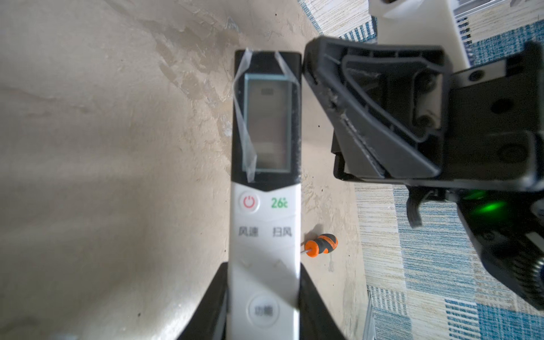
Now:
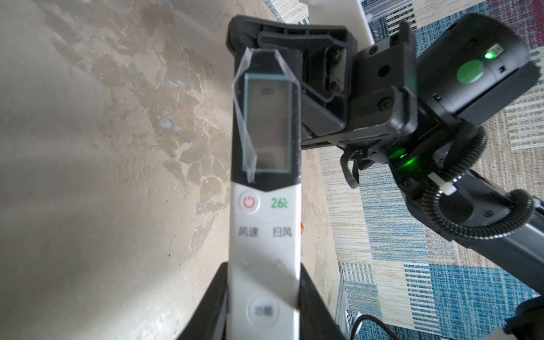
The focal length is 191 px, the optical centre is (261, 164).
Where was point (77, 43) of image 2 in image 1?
[174, 64]
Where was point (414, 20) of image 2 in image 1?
[469, 35]
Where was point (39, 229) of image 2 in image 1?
[142, 214]
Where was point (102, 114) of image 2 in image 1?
[186, 122]
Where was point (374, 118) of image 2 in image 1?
moved
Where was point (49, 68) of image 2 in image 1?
[155, 85]
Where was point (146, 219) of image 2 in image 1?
[210, 215]
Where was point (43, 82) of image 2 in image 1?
[152, 96]
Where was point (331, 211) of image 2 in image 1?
[362, 230]
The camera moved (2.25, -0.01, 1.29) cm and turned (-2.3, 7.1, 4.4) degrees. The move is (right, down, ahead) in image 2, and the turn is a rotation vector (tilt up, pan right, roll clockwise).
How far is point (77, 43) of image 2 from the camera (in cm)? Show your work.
Match in image 1: (174, 64)
Lens distortion: small, but non-square pixels can throw off triangulation
Estimated depth ≈ 10.5 cm
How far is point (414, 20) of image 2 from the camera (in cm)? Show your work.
Match in image 1: (469, 35)
Lens distortion: small, but non-square pixels can throw off triangulation
Estimated depth ≈ 50.6 cm
